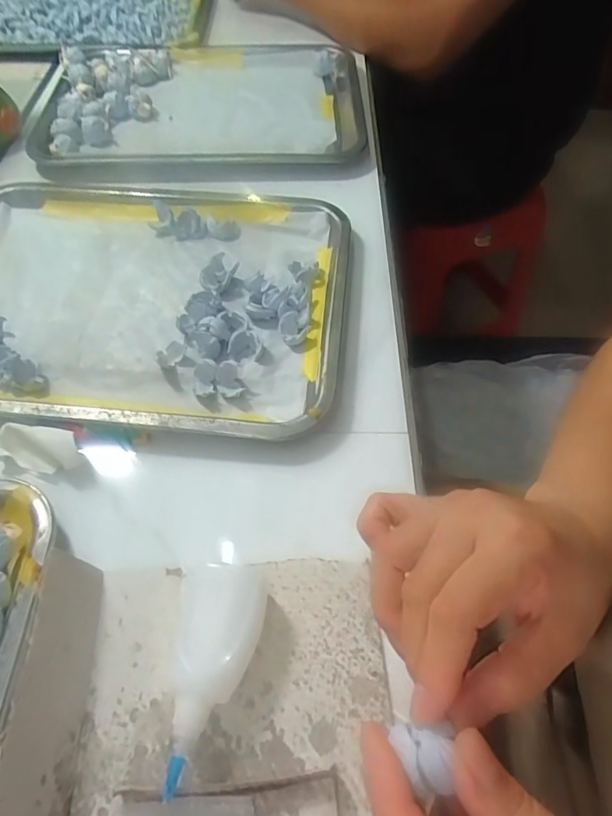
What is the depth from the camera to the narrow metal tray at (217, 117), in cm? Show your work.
Edge pixels: (38, 117), (364, 110)
Physical size across the view ≈ 37.1 cm
Size in pixels = √((364 − 38)² + (117 − 110)²) = 326 px
Focal length ≈ 540 px
Distance from the camera = focal length × physical size / size in pixels = 540 × 37.1 / 326 = 61.5 cm
